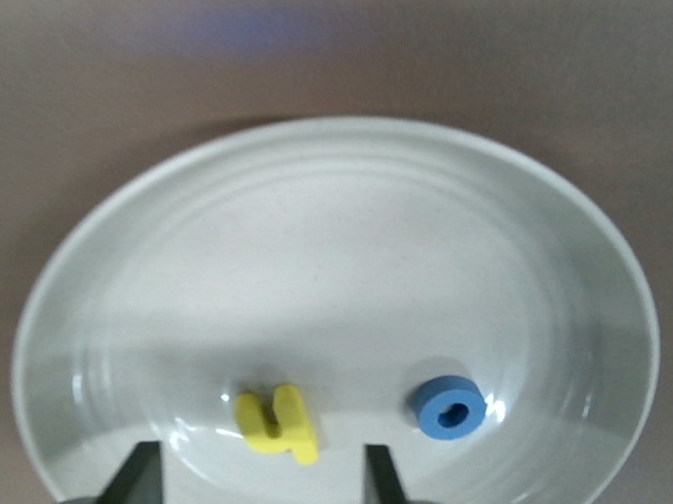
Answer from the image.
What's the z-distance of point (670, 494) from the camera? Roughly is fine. 23 cm
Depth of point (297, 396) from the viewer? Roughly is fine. 19 cm
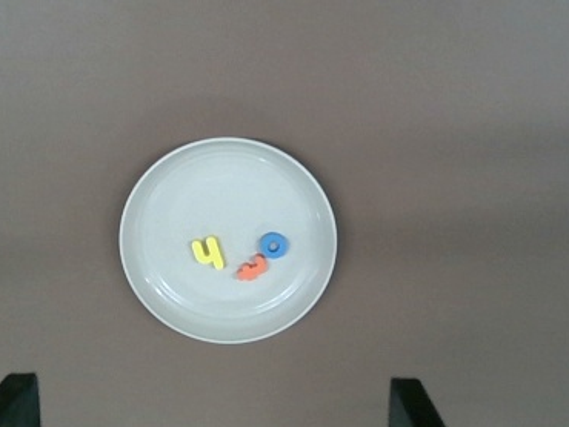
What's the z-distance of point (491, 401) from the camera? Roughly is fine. 63 cm
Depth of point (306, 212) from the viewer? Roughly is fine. 56 cm
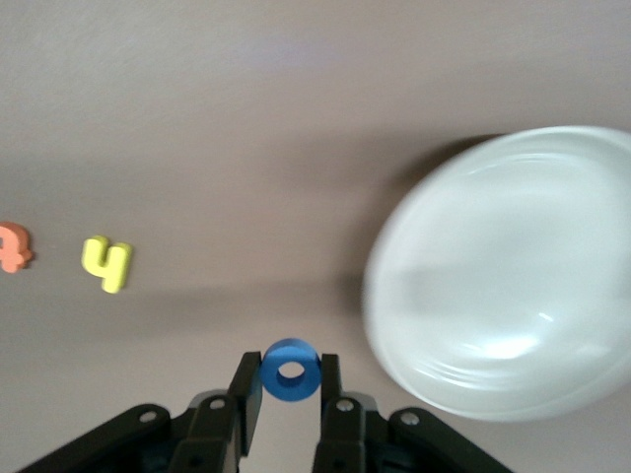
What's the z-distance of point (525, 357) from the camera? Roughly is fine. 27 cm
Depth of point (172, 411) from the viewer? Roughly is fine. 28 cm
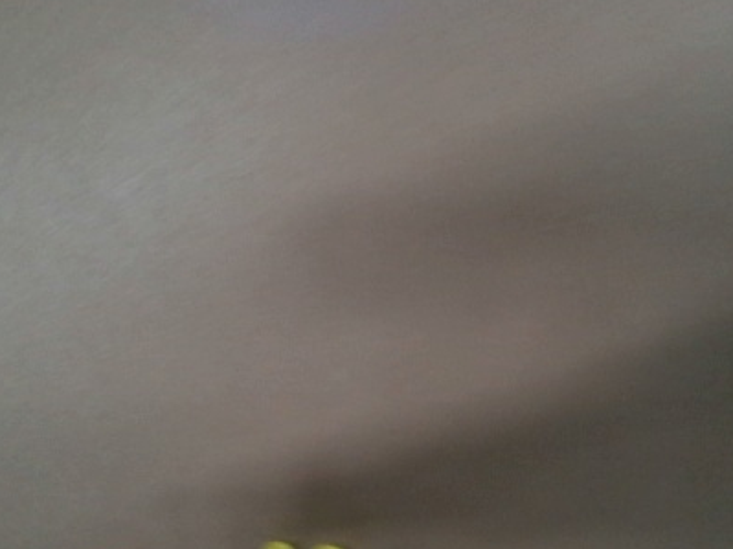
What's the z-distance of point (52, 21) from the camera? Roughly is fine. 19 cm
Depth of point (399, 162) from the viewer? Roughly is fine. 19 cm
